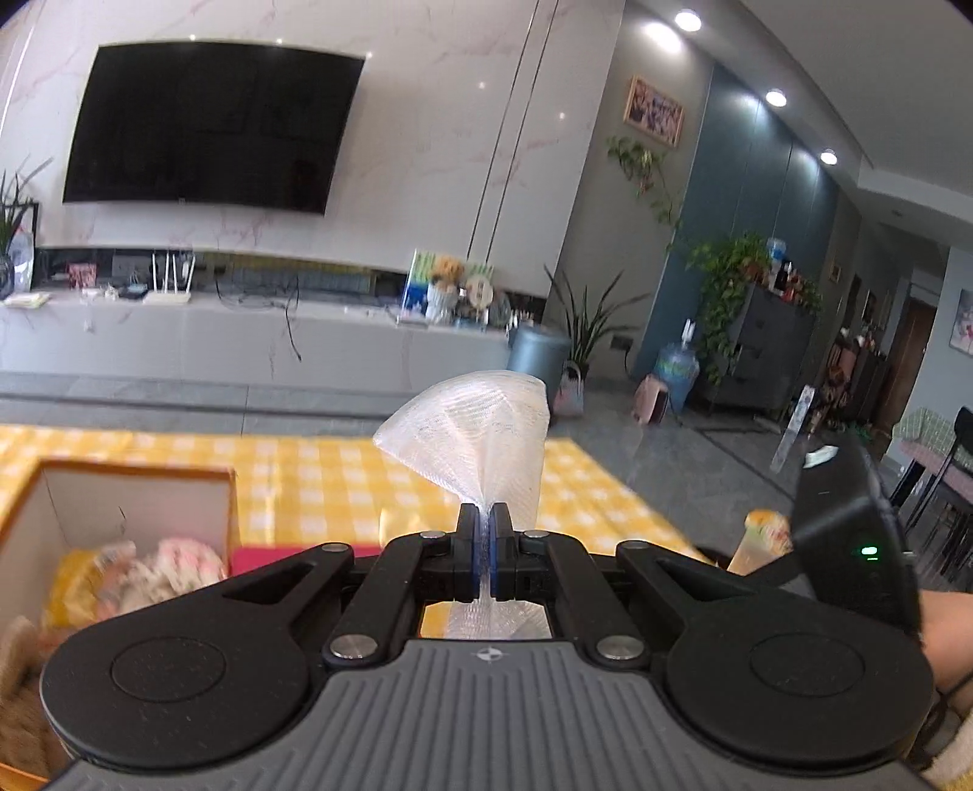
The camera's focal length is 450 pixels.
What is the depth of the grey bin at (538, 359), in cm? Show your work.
Real size ≈ 22.1 cm
Edges: (508, 359), (562, 373)
Size in pixels = √((562 − 508)² + (373 − 359)²) = 56 px
Depth = focal length × real size ÷ size in pixels = 450 × 22.1 ÷ 56 = 177.6 cm
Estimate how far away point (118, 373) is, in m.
1.26
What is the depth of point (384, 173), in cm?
159.6
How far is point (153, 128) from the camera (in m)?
1.05
